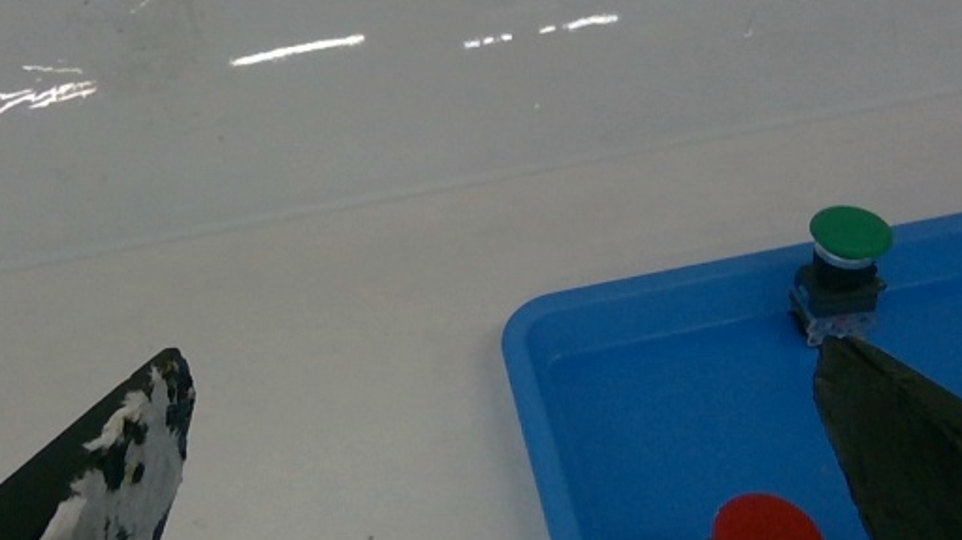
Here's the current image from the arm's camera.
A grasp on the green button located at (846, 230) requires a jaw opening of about 3.9 centimetres.
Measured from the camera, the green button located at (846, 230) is 39.0 centimetres away.
